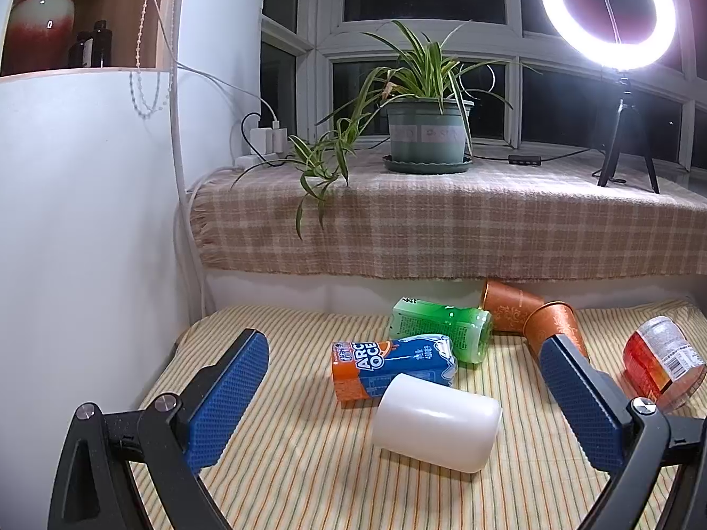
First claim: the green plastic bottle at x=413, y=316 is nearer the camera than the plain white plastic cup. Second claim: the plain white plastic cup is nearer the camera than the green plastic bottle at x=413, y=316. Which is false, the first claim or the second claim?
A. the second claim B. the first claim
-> B
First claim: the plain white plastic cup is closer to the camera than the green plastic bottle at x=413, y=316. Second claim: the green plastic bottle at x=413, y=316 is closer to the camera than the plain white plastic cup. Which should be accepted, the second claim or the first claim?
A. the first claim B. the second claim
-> A
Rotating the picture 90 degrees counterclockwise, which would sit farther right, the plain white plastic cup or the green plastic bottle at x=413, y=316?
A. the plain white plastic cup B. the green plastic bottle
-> A
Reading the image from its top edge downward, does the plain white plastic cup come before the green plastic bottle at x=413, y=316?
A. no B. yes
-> A
